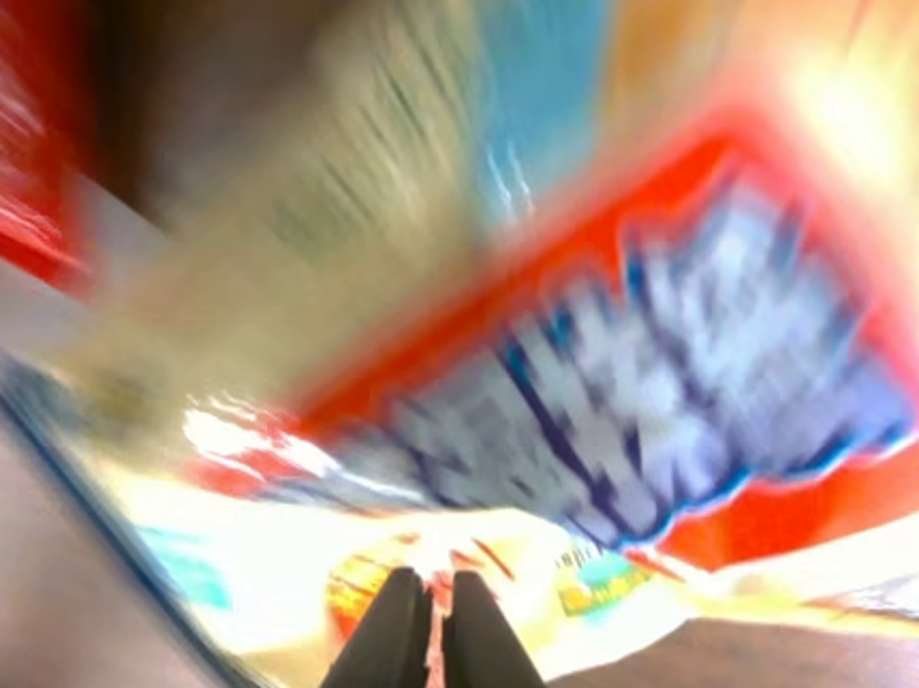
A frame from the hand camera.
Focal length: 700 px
Operator: Lateral shift needed to align the end effector with the yellow snack packet at (x=563, y=624)? Answer in a sentence.
Robot: That's 2.9 cm right.
Operator: Distance from the jaw tips to the yellow snack packet at (x=563, y=624) along the approach axis? Answer in a sentence.
Robot: It's 4.1 cm.
Operator: To get the yellow snack packet at (x=563, y=624) straight ahead of the gripper, up or down in its camera view? Answer in a sentence.
Robot: It has to go down to point at the yellow snack packet at (x=563, y=624).
